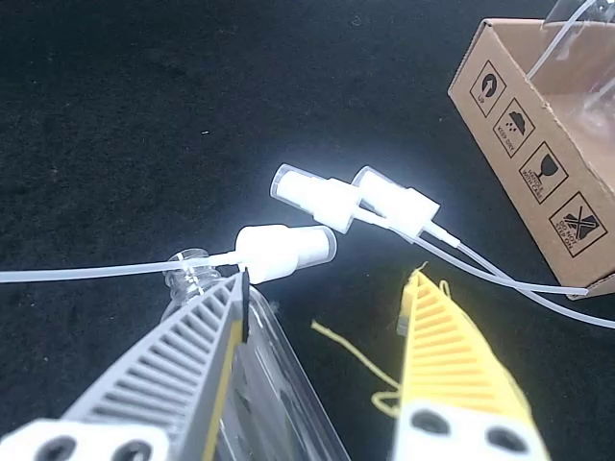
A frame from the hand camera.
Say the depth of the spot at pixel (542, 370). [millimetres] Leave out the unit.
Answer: 189
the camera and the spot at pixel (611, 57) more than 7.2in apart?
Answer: Yep.
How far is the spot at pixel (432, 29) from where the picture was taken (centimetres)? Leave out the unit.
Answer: 34.1
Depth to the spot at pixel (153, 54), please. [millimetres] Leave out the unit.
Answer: 276
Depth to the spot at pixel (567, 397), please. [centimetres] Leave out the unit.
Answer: 18.4
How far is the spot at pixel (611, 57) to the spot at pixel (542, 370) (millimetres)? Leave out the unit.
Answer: 204
